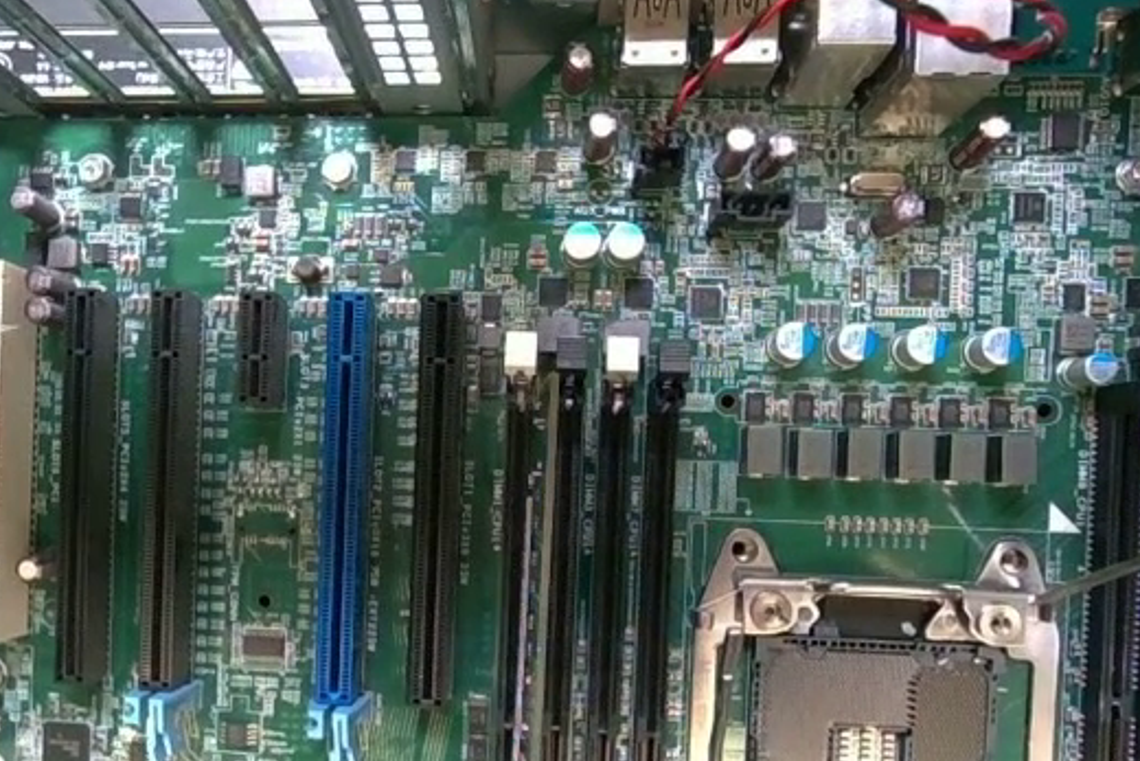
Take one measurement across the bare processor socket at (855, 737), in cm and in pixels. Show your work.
Real span ≈ 7.7 cm
Opposite edges: (690, 730), (1055, 747)
Apparent span = √((1055 - 690)² + (747 - 730)²) = 365 px
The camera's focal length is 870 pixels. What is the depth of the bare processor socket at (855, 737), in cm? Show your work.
Distance = focal length × real span / apparent span = 870 × 7.7 / 365 = 18.4 cm
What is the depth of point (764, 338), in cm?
18.9
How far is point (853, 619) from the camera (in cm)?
18.6
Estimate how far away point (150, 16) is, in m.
0.161
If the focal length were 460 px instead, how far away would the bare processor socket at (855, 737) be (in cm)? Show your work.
Distance = focal length × real span / apparent span = 460 × 7.7 / 365 = 9.7 cm
